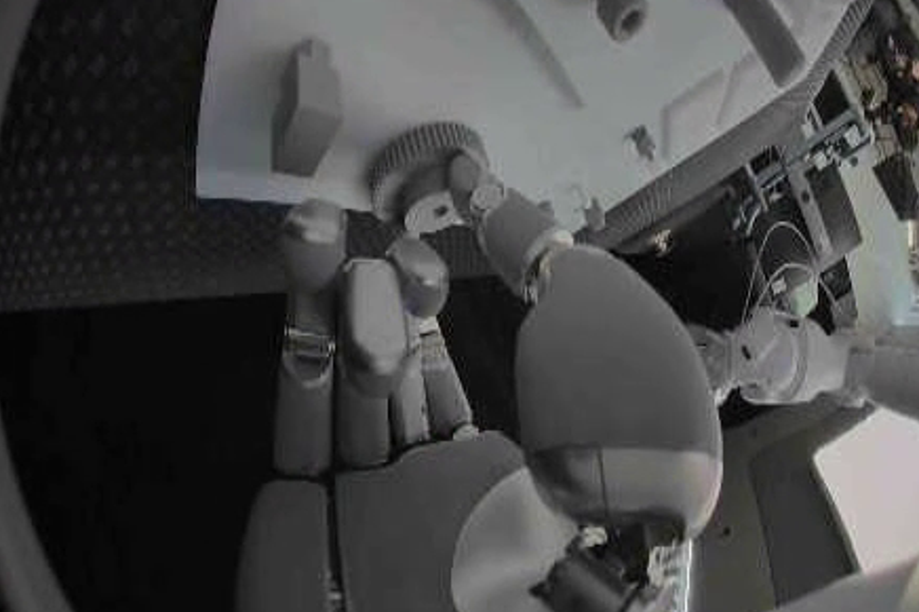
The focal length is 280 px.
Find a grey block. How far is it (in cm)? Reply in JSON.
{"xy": [302, 106], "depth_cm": 5.4}
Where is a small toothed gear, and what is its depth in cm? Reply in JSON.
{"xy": [414, 159], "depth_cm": 11.2}
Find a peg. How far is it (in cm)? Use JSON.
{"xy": [616, 1], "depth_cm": 5.8}
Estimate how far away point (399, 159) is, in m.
0.112
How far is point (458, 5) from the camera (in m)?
0.073
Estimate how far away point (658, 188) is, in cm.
37.4
